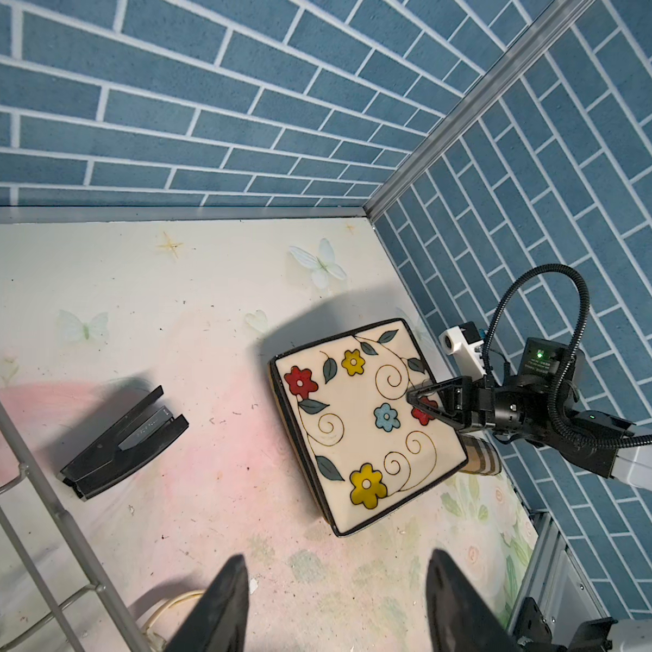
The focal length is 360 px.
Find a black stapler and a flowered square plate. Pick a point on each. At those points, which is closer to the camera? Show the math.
Black stapler: pixel (145, 431), depth ≈ 33.4 cm
Flowered square plate: pixel (373, 449), depth ≈ 46.5 cm
Depths: 33.4 < 46.5
Answer: black stapler
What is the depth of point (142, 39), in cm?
30.6
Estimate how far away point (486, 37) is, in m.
0.544
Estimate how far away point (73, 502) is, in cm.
29.7
